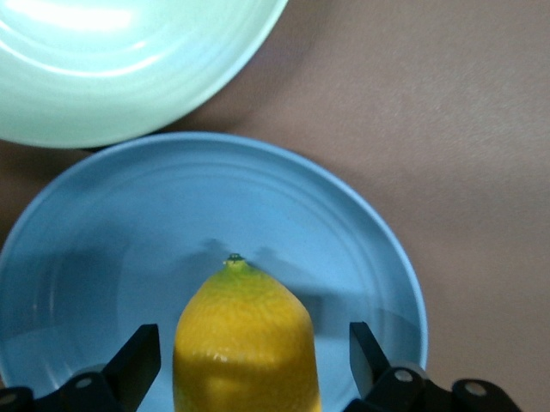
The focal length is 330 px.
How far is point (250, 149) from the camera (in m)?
0.132
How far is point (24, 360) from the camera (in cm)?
15.8
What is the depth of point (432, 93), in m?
0.142
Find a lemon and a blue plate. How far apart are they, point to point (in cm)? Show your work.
Lemon: pixel (245, 339), depth ≈ 11.3 cm
Blue plate: pixel (361, 223), depth ≈ 14.1 cm
Gap in the image plane ≈ 6.0 cm
Depth gap = 14.1 - 11.3 = 2.8 cm
Straight-line distance = √(gap in the image plane² + depth gap²) = √(6.0² + 2.8²) = 6.6 cm
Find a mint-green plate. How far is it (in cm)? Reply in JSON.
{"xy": [129, 77], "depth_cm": 13.5}
